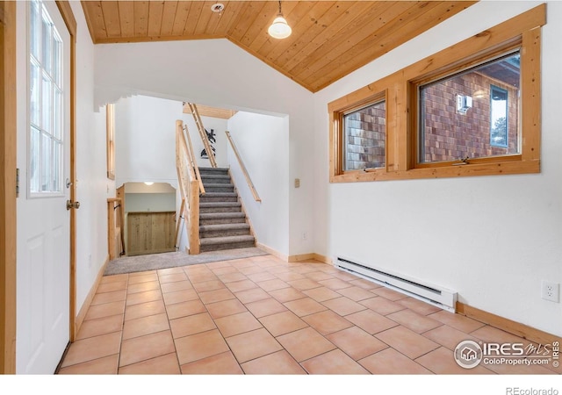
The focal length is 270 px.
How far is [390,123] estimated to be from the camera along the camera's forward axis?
2.76 m

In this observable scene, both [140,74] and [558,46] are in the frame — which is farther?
[140,74]

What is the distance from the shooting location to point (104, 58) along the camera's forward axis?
270 centimetres

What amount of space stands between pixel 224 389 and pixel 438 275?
6.45 feet

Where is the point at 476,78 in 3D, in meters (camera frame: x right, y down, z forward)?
(1.60, -0.97, 2.20)

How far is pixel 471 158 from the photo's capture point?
2.17m

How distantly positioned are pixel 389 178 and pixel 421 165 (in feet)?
1.05

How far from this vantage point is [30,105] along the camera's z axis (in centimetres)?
120

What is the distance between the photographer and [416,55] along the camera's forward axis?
98.6 inches

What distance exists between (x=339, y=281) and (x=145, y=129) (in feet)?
18.1

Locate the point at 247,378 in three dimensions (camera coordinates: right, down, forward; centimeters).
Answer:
(-18, 95, 141)

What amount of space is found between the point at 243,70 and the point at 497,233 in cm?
313

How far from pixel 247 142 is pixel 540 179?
14.6ft

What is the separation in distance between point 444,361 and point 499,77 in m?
2.06

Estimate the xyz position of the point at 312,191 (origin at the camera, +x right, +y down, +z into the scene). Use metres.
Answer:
(0.45, -0.08, 3.90)

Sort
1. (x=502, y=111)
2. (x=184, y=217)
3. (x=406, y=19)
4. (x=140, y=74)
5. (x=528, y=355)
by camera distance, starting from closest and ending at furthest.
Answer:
1. (x=528, y=355)
2. (x=502, y=111)
3. (x=406, y=19)
4. (x=140, y=74)
5. (x=184, y=217)

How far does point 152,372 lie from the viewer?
1.47m

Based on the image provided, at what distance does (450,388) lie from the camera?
1.32 meters

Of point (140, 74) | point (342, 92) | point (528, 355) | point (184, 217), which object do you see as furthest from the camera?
point (184, 217)

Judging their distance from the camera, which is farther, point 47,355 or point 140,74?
point 140,74

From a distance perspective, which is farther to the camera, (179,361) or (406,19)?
(406,19)

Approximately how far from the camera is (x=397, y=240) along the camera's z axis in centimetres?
270

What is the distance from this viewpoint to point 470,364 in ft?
5.08
